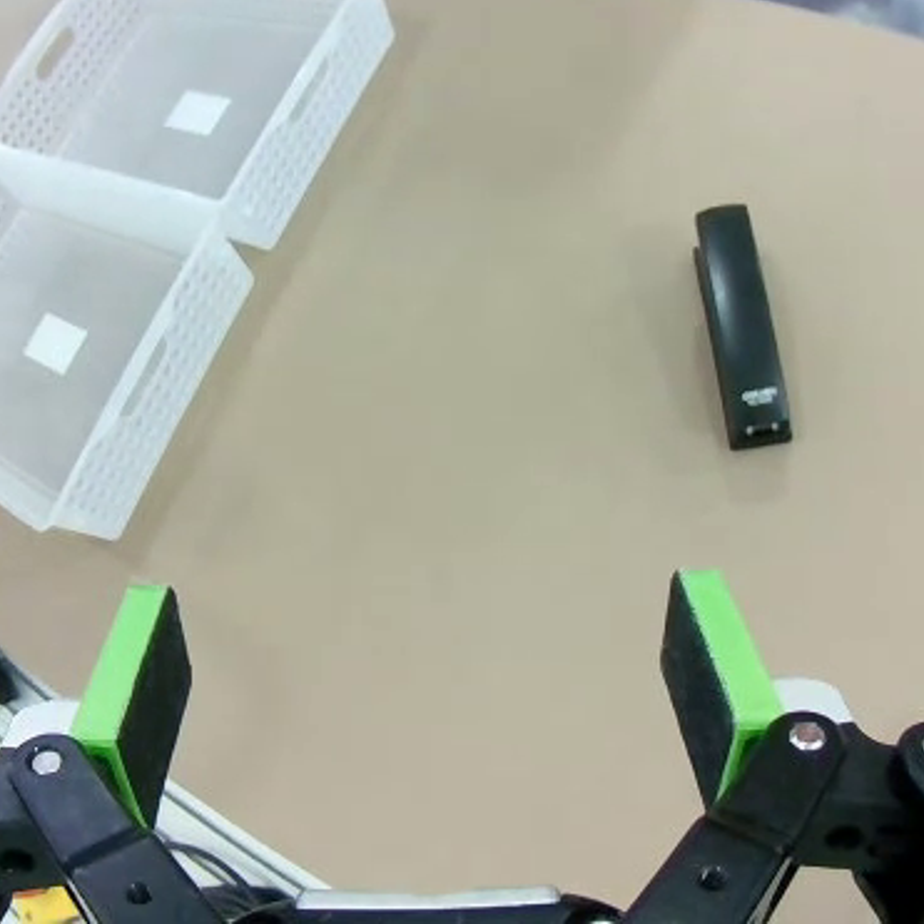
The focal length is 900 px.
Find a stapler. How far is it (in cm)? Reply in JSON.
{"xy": [735, 330], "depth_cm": 42.1}
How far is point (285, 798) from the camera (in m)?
0.44
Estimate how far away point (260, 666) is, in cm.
47.6
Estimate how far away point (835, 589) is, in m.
0.40
